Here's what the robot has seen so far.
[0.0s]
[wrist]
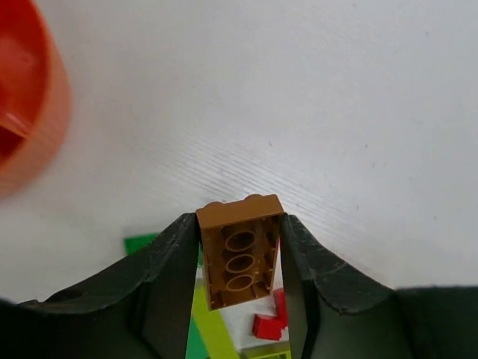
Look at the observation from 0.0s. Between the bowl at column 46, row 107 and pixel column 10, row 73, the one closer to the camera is the bowl at column 46, row 107.
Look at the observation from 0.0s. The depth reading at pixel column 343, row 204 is 34.5 cm.
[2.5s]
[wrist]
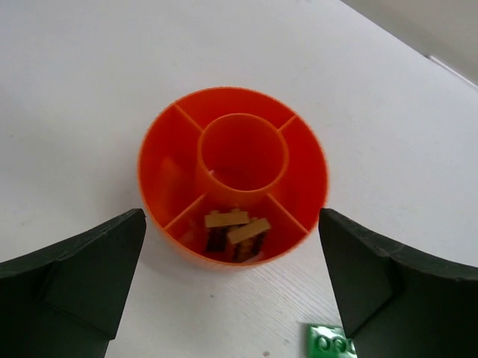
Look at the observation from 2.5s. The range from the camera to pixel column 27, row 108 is 31.0 cm.
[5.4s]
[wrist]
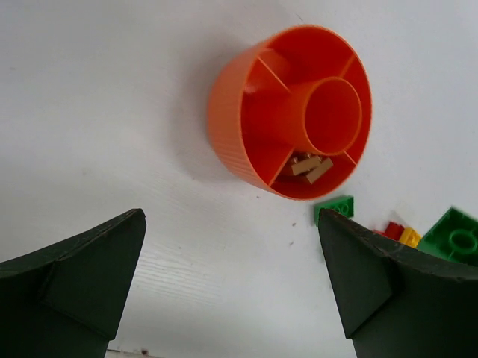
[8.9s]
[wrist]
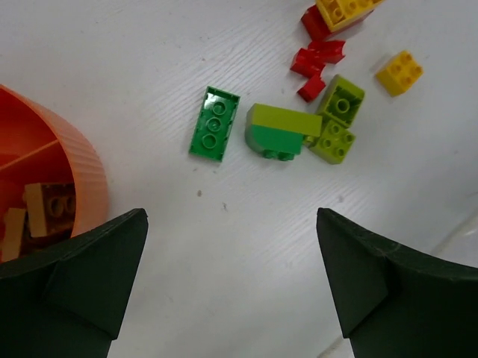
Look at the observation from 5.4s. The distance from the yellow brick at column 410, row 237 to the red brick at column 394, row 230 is 2.5 cm.
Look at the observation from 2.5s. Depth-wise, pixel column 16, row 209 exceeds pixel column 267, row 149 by 4.5 cm.
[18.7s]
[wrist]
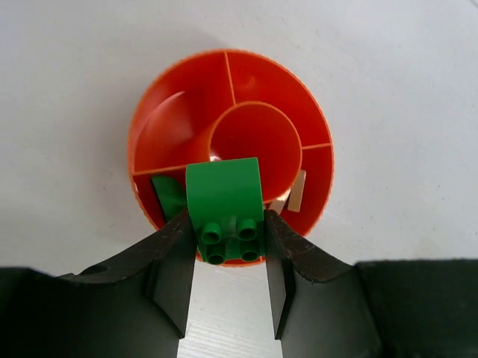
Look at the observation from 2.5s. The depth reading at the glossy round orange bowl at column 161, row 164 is 27.4 cm.
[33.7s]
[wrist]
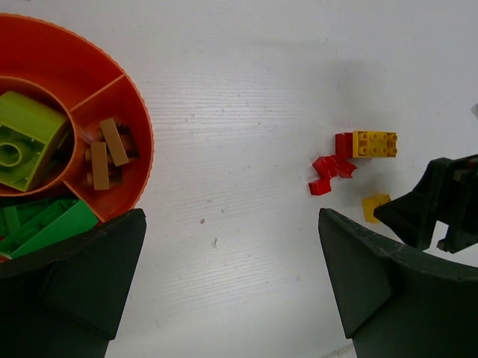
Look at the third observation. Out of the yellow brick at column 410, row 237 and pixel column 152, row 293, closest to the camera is pixel column 152, row 293.
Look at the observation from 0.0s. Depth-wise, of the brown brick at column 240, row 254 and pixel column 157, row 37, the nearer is the brown brick at column 240, row 254.
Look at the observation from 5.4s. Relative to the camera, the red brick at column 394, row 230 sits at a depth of 47.1 cm.
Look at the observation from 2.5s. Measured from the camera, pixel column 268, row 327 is 27.2 cm away.
